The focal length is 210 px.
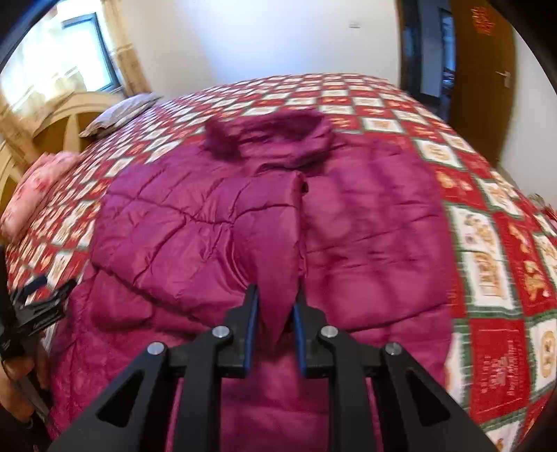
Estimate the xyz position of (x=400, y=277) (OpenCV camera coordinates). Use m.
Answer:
(0.093, 0.029, 0.132)

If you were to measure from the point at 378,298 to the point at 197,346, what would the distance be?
11.8cm

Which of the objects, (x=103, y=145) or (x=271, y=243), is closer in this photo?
(x=271, y=243)

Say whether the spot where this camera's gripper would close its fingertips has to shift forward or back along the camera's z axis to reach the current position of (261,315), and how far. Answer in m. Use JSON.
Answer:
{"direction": "back", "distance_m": 0.023}

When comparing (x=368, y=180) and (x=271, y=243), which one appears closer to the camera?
(x=271, y=243)

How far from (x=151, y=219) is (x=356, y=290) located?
0.192 m

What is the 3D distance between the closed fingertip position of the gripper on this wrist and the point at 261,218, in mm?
49

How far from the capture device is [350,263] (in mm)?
150

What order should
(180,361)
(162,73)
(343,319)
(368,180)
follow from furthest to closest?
1. (162,73)
2. (368,180)
3. (343,319)
4. (180,361)

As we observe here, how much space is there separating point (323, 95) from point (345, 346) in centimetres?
69.3

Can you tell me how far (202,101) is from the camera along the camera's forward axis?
78.6cm

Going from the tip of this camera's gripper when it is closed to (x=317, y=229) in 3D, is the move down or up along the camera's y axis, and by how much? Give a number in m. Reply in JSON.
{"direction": "up", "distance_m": 0.043}

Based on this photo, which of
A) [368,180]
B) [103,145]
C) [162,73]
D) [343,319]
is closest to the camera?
[343,319]

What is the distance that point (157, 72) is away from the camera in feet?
4.895

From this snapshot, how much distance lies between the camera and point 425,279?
126 mm

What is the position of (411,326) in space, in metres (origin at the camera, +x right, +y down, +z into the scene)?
(0.095, 0.060, 0.113)

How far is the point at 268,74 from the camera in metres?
1.655

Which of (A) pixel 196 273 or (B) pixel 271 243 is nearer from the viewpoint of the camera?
(B) pixel 271 243

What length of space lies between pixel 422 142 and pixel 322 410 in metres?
0.429

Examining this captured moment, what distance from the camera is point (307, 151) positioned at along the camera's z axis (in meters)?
0.227

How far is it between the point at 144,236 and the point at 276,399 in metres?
0.170

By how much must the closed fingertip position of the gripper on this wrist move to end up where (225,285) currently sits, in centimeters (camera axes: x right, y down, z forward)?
(-3.1, -0.5, 0.4)

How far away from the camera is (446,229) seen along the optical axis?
0.149 meters

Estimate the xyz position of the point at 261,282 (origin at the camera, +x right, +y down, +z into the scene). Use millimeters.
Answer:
(-5, 23, 110)

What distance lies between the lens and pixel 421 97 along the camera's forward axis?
94.92 inches

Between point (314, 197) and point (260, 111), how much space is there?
0.423 m

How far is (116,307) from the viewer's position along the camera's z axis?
14.5cm
